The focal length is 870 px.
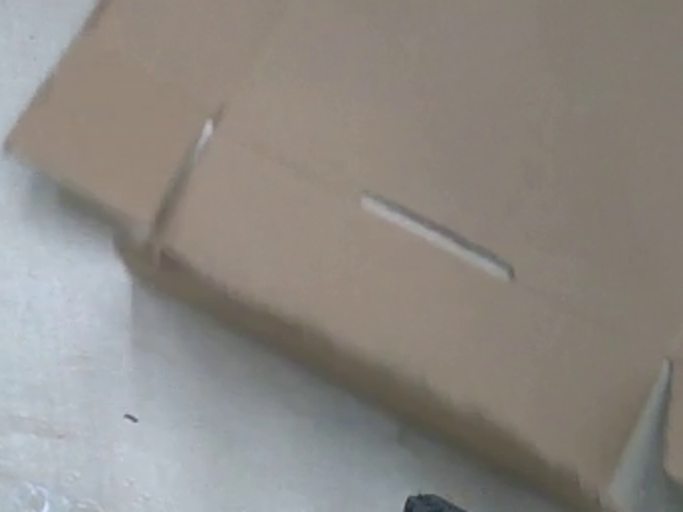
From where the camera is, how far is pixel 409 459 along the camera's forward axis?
0.30 meters

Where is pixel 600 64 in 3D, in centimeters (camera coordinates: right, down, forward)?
(9.5, -7.1, 35.6)

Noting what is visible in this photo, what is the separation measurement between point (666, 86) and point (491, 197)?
8.3cm

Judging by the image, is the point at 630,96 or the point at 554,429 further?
the point at 630,96

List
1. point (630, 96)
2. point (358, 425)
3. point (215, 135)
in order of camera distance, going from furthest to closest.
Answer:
point (630, 96) → point (215, 135) → point (358, 425)

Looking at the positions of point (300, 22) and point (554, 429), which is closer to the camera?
point (554, 429)

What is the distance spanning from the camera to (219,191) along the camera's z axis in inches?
12.37

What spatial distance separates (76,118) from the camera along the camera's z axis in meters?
0.31

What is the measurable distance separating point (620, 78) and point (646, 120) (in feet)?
0.06

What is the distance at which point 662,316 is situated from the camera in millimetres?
328

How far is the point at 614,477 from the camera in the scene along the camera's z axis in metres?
0.31

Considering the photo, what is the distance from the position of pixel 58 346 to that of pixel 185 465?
6.1cm

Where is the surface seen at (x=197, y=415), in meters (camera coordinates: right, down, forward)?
(-0.049, 0.054, 0.288)

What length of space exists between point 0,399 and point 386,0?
0.684 feet

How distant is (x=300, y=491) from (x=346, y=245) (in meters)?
0.09

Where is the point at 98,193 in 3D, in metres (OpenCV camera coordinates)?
(-0.088, -0.023, 0.306)

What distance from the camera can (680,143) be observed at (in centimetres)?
35.1

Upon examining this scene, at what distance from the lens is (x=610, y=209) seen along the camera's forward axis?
337mm

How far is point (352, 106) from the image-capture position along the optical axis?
333 millimetres

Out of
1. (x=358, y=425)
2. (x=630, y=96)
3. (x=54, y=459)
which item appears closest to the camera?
(x=54, y=459)

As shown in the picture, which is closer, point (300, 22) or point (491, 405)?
point (491, 405)

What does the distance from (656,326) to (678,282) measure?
0.02 meters

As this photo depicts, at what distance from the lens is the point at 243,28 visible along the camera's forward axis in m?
0.34
